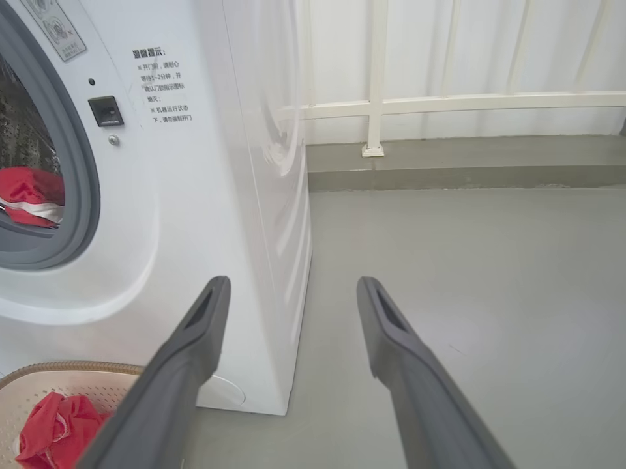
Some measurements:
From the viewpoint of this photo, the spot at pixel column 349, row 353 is 60.6 centimetres away.
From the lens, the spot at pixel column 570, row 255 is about 81.3 centimetres away.
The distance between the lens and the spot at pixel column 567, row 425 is 48.0 centimetres.
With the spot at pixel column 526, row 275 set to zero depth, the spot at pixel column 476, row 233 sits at 14.9 centimetres.
